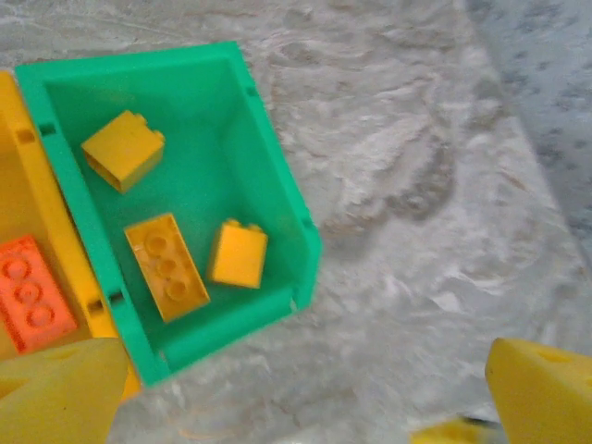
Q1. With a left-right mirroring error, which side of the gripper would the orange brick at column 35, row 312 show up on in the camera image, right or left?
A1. right

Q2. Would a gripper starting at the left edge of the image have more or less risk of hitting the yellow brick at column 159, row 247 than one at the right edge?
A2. more

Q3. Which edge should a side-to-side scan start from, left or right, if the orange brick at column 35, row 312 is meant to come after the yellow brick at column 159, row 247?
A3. right

